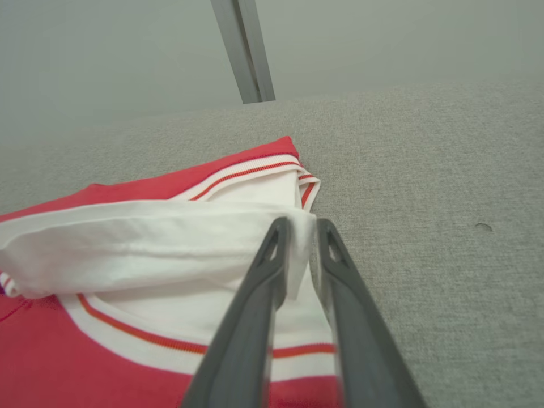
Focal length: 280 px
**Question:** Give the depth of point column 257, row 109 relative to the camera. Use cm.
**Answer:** 31.2 cm, roughly.

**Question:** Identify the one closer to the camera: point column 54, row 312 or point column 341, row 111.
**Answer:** Point column 54, row 312 is closer to the camera.

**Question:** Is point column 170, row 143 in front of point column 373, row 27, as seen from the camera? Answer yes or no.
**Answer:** yes

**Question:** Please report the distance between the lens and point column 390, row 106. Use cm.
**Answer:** 25.3 cm or so.

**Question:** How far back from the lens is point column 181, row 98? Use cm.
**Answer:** Point column 181, row 98 sits about 64.8 cm away.

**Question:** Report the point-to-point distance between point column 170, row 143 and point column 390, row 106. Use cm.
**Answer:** Approximately 21.8 cm.

